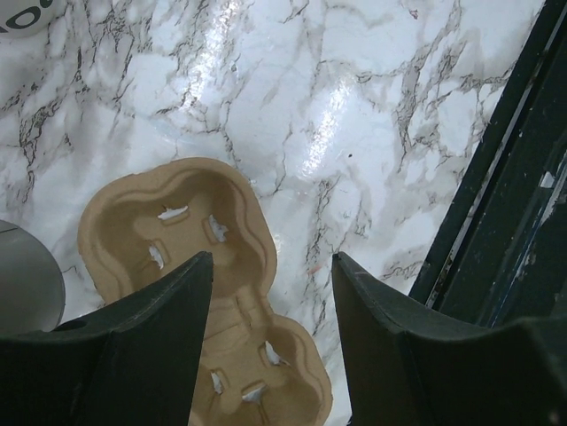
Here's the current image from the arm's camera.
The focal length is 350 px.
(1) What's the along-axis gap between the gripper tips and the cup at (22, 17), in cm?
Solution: ~12.6 cm
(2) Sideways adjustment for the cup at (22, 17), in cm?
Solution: 13.9 cm to the left
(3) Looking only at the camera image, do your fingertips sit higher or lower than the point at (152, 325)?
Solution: higher
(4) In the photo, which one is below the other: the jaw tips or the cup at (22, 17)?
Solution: the jaw tips
